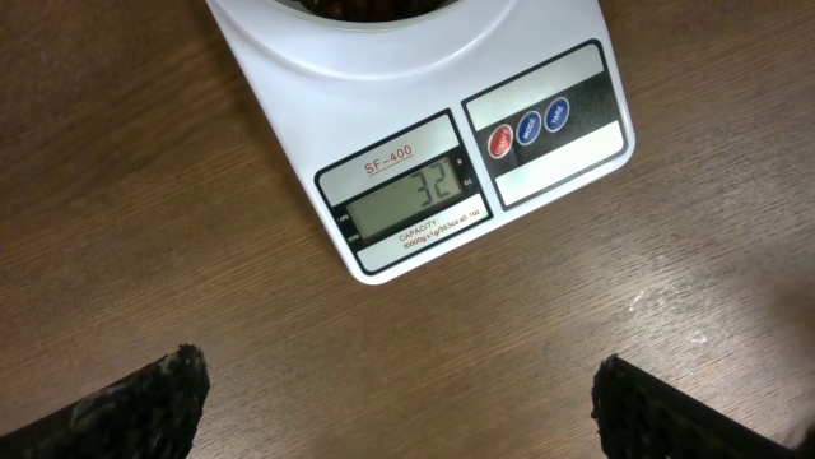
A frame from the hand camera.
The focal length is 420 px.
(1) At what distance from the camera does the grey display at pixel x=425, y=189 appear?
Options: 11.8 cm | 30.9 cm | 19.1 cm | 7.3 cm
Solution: 19.1 cm
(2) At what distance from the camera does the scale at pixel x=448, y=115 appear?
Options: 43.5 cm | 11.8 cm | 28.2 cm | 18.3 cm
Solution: 18.3 cm
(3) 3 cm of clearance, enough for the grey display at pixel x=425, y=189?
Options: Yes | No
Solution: Yes
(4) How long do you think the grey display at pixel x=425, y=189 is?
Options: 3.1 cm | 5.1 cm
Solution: 5.1 cm
